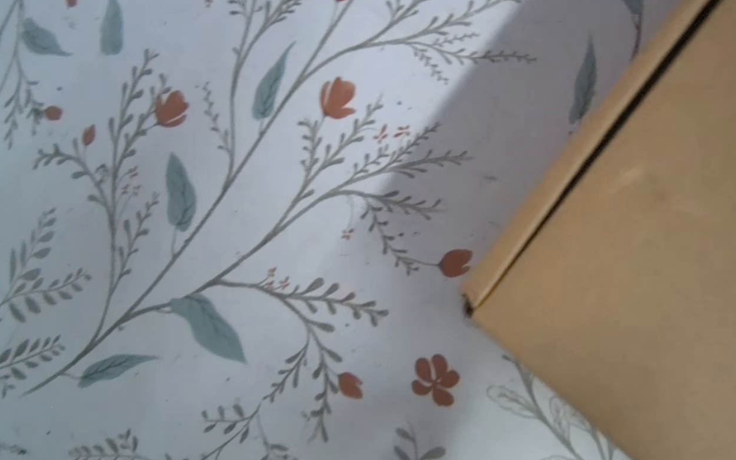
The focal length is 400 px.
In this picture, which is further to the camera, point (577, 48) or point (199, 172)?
point (199, 172)

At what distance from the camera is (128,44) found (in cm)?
18.2

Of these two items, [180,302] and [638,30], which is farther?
[180,302]

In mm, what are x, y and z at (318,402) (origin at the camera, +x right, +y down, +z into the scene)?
(-18, 59, 142)

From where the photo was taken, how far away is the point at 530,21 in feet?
0.46

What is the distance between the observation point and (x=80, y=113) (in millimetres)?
185

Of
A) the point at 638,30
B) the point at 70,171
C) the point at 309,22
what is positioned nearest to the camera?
the point at 638,30

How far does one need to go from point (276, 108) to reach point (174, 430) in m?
0.12

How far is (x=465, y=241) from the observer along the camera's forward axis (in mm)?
136

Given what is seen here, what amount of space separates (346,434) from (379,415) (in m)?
0.01

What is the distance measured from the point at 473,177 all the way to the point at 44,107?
0.632 feet

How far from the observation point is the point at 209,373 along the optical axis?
0.15 m

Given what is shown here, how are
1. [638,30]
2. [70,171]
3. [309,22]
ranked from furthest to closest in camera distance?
[70,171] > [309,22] > [638,30]

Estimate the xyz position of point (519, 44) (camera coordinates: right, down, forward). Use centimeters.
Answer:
(5.2, -5.9, 13.9)

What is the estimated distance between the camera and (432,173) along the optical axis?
14.2 centimetres

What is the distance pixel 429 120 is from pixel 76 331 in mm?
168

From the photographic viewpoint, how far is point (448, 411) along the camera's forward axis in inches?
5.11

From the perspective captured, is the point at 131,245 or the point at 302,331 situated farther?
the point at 131,245

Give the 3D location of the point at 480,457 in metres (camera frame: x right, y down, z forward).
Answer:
(0.037, 0.071, 0.125)

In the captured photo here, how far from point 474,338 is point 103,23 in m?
0.20

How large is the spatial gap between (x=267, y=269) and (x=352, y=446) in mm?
68

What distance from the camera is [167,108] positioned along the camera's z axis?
0.568 feet

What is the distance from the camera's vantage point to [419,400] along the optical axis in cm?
13.3
